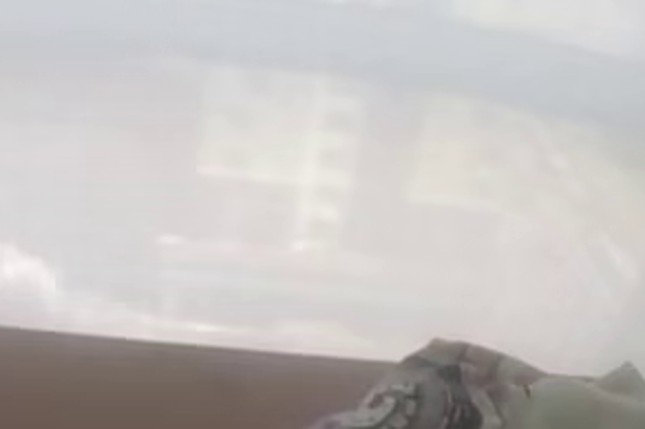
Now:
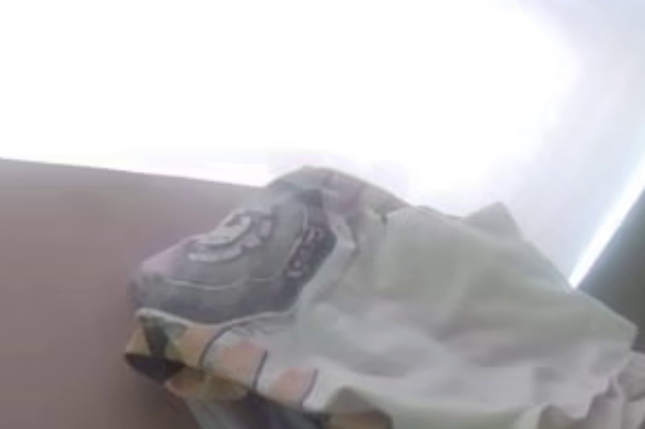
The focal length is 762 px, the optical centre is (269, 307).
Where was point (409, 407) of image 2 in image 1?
out of view
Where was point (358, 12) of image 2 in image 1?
[460, 173]
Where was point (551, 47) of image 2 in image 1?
[644, 192]
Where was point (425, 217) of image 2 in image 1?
[564, 386]
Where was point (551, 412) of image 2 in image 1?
out of view
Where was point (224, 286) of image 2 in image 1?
out of view
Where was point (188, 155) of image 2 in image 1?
[293, 325]
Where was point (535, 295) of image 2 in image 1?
out of view
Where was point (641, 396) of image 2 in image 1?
out of view
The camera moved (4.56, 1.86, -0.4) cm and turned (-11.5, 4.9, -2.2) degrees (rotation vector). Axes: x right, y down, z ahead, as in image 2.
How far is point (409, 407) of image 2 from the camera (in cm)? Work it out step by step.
Match in image 1: out of view, so can't triangulate
Depth ≈ 34.0 cm
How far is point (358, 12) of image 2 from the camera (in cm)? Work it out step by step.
Match in image 1: (460, 173)
Lens distortion: too large to triangulate
Depth ≈ 68.1 cm
